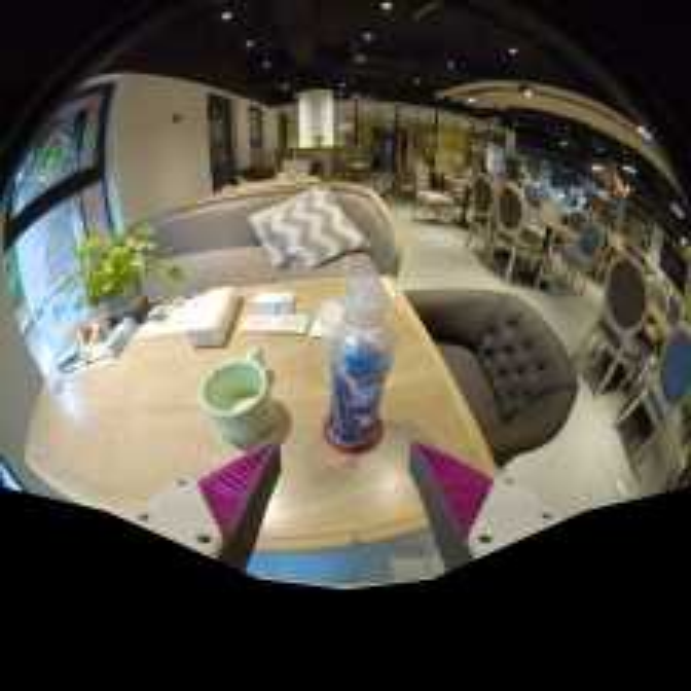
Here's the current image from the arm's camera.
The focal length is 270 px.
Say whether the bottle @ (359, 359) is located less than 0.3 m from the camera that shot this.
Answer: yes
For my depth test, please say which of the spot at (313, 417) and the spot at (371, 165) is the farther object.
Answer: the spot at (371, 165)
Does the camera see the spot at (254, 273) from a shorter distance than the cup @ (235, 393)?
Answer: no
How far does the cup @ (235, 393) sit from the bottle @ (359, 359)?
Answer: approximately 0.26 m
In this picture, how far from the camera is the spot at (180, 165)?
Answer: approximately 1.92 m
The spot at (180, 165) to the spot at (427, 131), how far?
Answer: approximately 5.34 m
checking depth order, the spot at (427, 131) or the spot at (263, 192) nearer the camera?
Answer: the spot at (263, 192)
